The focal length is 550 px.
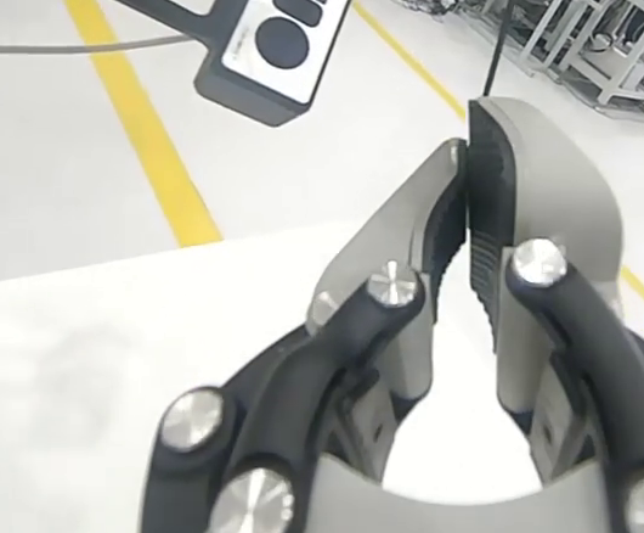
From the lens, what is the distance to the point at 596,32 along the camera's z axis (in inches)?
133.45

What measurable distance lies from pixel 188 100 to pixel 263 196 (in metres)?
0.456

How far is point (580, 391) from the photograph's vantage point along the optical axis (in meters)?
0.073

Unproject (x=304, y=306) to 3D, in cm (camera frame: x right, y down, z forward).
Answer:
(-0.8, 2.6, 46.9)

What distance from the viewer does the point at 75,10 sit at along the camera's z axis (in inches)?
74.66

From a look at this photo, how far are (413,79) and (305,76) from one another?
8.549 ft

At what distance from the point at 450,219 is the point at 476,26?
4.124m

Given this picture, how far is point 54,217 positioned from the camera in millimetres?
1356

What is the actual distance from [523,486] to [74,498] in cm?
27.7

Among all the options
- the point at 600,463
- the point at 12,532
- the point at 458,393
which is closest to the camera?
the point at 600,463

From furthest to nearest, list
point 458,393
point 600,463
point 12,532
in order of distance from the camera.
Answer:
point 458,393 → point 12,532 → point 600,463

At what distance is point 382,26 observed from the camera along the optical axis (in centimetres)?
291.9

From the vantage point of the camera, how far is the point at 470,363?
48.5 cm

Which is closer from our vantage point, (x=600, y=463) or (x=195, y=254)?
(x=600, y=463)

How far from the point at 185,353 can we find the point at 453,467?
199 mm

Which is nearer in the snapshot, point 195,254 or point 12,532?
point 12,532

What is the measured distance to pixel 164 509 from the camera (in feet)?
0.249

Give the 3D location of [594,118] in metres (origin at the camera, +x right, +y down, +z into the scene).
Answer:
(1.816, -0.961, 3.221)

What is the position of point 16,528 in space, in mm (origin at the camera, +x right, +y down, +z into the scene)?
(-127, 108, 325)

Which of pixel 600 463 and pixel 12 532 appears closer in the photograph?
pixel 600 463

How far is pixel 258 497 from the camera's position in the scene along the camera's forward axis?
6.8 centimetres

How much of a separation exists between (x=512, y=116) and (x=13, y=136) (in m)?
1.578

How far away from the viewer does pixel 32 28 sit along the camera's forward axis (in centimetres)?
175.3
